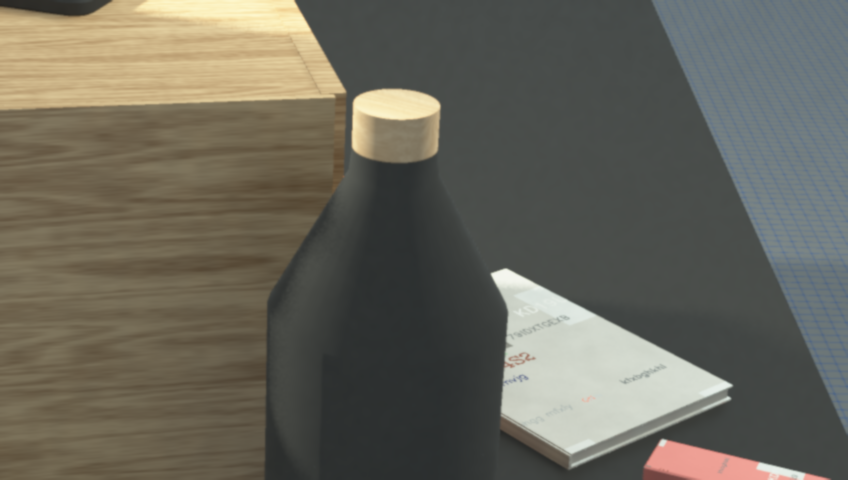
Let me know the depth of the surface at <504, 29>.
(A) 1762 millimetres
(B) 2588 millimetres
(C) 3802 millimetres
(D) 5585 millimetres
(A) 1762 millimetres
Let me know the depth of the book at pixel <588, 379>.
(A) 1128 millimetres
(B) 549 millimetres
(A) 1128 millimetres
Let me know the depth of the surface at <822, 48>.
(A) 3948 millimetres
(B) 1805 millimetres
(A) 3948 millimetres
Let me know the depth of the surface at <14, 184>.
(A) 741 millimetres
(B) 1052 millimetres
(A) 741 millimetres
